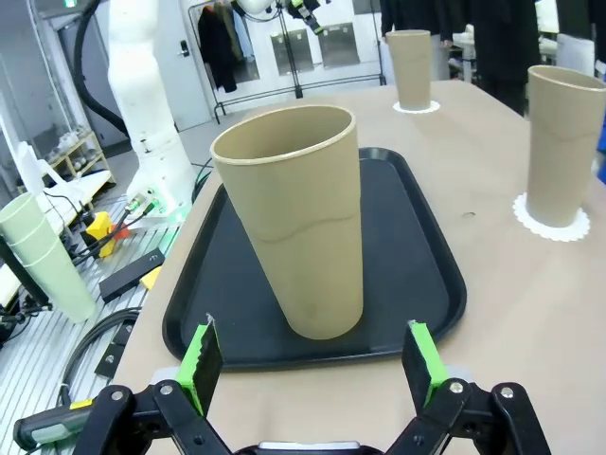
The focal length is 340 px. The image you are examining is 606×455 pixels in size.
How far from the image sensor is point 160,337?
295 millimetres

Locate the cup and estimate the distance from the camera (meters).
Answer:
(296, 231), 0.188 meters

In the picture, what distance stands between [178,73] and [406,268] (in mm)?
4196

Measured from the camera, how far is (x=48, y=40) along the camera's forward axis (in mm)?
2636

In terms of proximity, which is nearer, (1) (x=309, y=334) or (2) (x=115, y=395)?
(2) (x=115, y=395)

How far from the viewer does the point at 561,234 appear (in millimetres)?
291

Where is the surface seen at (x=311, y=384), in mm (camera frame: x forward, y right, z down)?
(235, 5, 108)

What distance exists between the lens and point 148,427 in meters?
0.087

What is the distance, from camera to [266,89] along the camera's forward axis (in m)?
3.783

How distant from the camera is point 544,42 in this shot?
79.50 inches

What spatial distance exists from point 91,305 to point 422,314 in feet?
1.912

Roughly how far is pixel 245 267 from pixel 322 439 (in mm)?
194

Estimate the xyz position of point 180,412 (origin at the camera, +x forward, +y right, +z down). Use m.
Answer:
(0.080, -0.033, 0.047)

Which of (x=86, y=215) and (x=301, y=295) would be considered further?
(x=86, y=215)

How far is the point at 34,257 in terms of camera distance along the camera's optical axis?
437 millimetres

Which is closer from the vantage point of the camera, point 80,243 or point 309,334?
point 309,334

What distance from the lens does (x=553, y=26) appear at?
1.876m

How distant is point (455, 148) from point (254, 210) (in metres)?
0.407
